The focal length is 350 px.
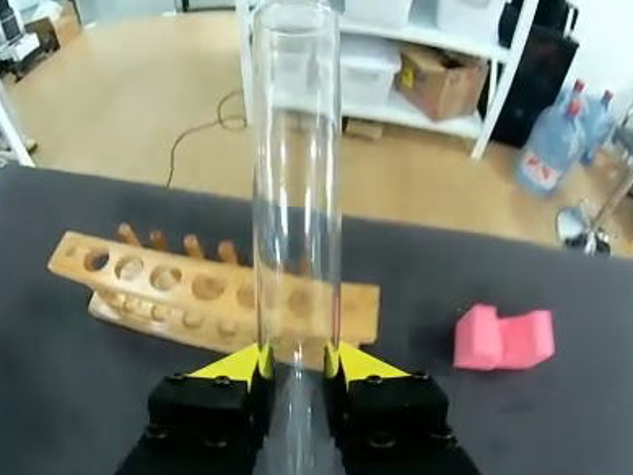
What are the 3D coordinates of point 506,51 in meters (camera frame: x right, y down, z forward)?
(0.788, -0.751, 1.100)

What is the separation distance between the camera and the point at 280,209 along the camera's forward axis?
0.093m

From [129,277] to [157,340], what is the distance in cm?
8.1

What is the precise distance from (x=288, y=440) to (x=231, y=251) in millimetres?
163

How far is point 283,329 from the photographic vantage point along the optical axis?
95 mm

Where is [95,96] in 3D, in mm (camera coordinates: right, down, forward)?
(-1529, -957, 1873)

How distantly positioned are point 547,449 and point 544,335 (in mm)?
112

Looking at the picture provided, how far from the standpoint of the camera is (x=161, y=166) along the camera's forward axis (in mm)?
1498

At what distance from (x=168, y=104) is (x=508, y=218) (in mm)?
1900

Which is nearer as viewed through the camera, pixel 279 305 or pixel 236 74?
pixel 279 305

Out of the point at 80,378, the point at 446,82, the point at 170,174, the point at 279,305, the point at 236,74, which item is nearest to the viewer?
the point at 279,305

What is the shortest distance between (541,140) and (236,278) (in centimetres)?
159.9

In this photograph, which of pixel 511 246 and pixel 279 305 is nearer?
pixel 279 305

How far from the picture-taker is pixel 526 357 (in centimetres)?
24.0

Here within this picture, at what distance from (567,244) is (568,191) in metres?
0.420

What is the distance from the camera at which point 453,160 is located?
154.3 cm

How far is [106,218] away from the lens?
332 mm

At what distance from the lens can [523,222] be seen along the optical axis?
4.411ft

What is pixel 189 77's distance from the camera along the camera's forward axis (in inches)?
76.95

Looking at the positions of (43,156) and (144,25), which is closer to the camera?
(43,156)

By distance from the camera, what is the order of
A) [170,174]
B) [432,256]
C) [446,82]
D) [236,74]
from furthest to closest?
1. [236,74]
2. [170,174]
3. [446,82]
4. [432,256]

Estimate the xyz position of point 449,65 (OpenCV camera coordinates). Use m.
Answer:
(0.578, -0.730, 1.266)

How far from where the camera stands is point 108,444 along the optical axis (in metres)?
0.205
